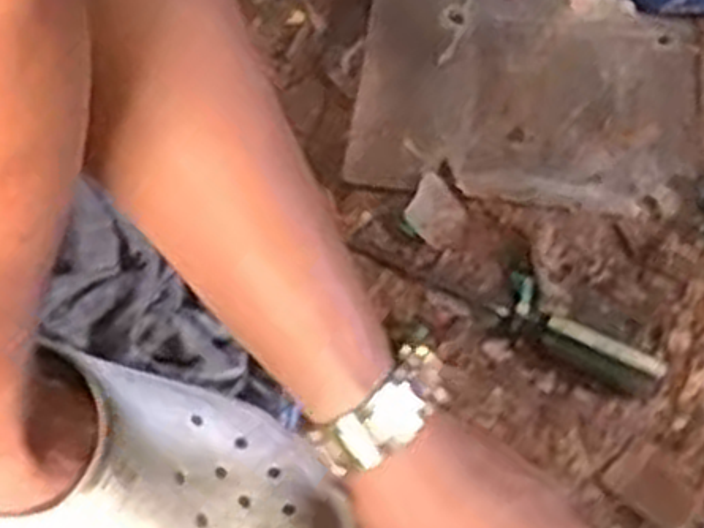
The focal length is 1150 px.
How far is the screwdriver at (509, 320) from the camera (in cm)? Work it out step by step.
Edges: (364, 244), (632, 399)
True size parallel to the image plane ≈ 17.2 cm
Size in the image = √((632 - 364)² + (399 - 244)²) = 310 px
Depth = focal length · true size / size in the image = 1150 · 17.2 / 310 = 63.8 cm
